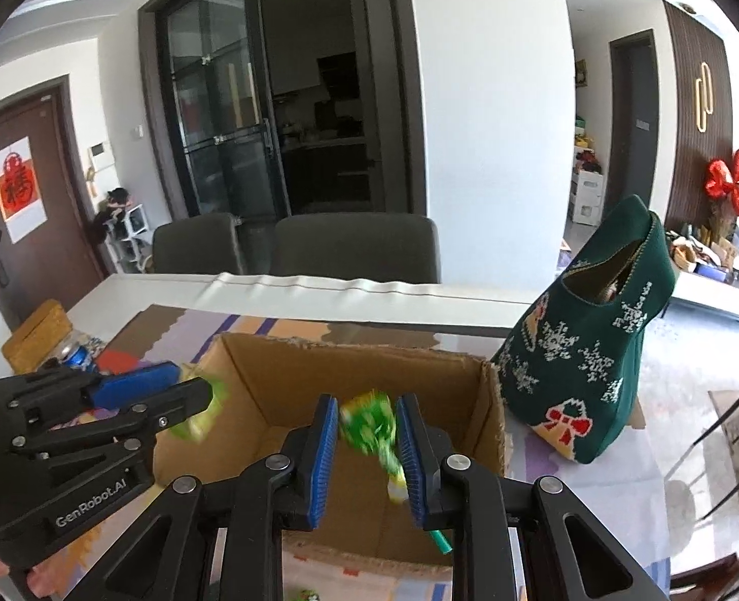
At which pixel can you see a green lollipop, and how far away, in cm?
(370,426), 12.0 cm

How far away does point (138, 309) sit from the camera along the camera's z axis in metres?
0.628

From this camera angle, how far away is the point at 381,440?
118 mm

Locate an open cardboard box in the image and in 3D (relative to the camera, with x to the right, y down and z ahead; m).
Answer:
(362, 370), at (-0.005, 0.055, 0.240)

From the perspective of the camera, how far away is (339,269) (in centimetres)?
65.0

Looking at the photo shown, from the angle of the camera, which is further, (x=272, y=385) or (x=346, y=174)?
(x=346, y=174)

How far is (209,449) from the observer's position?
230 millimetres

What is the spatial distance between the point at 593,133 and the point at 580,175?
666 millimetres

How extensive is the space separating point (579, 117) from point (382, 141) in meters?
3.108

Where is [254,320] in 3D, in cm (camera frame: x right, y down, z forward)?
(-20.7, 3.5, 53.8)

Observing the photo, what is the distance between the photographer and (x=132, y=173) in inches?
59.76

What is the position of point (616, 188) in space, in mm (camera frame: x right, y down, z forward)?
(2522, -1197, 2308)

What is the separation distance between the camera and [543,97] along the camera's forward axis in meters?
0.851

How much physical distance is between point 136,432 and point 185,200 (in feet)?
6.660

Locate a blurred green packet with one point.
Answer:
(205,416)

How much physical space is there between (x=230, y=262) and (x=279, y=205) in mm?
818

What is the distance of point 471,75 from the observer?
890mm

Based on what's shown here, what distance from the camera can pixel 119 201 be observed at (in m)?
1.521

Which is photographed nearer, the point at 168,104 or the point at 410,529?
the point at 410,529

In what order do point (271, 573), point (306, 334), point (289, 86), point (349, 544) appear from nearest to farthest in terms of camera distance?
point (271, 573) < point (349, 544) < point (306, 334) < point (289, 86)
